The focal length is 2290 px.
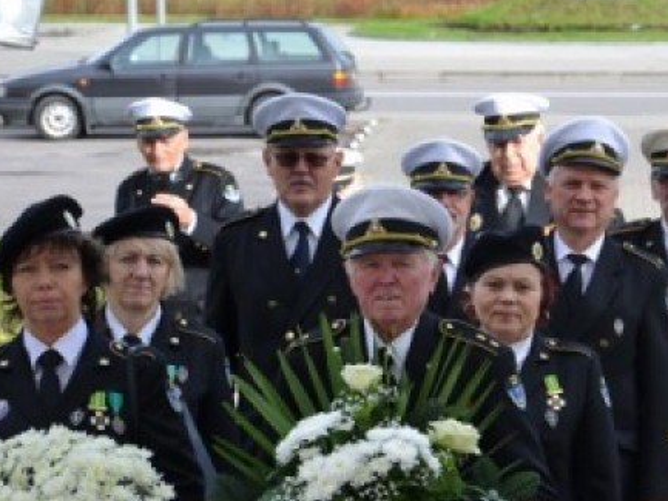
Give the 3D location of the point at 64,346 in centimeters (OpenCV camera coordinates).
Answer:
(-71, 25, 602)

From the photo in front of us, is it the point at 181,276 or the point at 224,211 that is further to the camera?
the point at 224,211

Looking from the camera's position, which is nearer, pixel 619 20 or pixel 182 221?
pixel 182 221

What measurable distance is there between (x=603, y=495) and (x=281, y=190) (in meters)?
2.28

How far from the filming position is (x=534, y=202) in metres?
9.45

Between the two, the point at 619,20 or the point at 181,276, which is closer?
the point at 181,276

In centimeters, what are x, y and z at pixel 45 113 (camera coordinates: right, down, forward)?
(-371, -177, 2964)

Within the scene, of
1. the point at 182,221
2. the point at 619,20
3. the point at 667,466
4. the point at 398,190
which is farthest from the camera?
the point at 619,20

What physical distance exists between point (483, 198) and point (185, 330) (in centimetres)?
249

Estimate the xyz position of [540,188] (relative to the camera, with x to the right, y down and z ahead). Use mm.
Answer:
(856, -256, 9485)

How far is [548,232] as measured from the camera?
7241 millimetres

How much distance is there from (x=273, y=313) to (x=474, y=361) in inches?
96.7

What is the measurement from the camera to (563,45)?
46.4m

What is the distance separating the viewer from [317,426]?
5.20 meters

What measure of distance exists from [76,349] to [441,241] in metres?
1.01

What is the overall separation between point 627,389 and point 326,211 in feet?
4.85

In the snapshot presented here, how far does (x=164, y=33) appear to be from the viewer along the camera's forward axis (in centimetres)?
3042

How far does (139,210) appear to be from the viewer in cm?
766

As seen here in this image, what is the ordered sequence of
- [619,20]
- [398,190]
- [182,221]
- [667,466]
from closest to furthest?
[398,190] < [667,466] < [182,221] < [619,20]

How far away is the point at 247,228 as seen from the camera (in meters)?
8.25

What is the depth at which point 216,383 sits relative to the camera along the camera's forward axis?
23.0 feet

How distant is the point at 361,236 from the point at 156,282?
187 cm

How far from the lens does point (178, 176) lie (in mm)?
10659
